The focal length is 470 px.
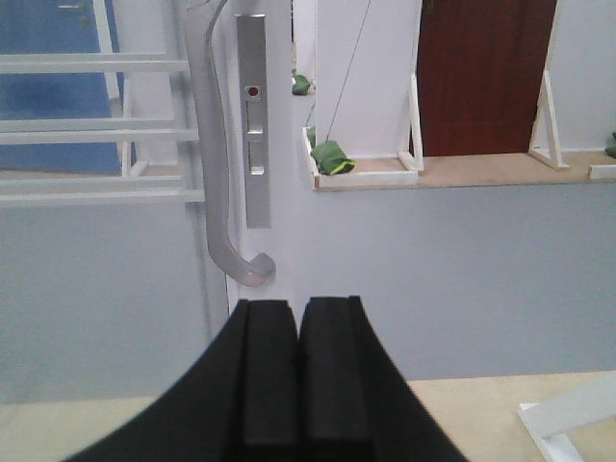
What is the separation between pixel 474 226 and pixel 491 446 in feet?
4.12

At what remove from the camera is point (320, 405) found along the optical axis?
0.08 metres

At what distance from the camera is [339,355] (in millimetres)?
92

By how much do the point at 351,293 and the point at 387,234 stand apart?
1.667 feet

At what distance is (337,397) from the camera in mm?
81

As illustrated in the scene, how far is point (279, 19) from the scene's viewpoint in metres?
0.44

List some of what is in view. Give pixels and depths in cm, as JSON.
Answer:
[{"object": "handle", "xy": [219, 165], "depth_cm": 43.2}]

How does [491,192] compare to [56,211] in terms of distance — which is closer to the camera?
[56,211]

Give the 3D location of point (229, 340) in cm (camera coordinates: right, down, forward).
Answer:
(-1.4, 2.7, 9.8)

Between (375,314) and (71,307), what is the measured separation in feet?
4.19

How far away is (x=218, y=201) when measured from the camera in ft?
1.46

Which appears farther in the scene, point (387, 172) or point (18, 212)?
point (387, 172)

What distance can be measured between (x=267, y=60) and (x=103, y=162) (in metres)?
0.20

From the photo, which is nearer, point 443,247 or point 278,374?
point 278,374

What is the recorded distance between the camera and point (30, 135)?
47.9 cm

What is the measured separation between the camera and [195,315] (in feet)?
1.88

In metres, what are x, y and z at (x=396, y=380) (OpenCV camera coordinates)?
(0.018, 0.031, 0.088)

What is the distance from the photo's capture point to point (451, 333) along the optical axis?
5.232 ft
